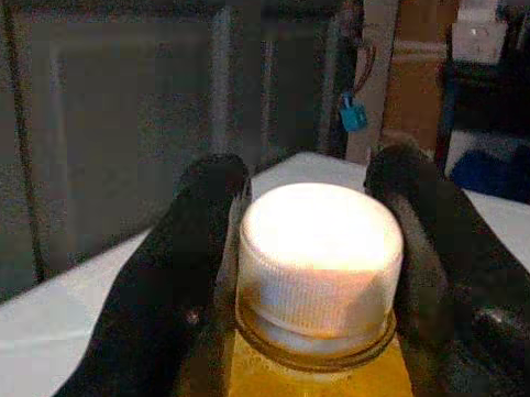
Relative to the camera, the white ribbed cap at <320, 245> sits at a depth of 0.07 m.
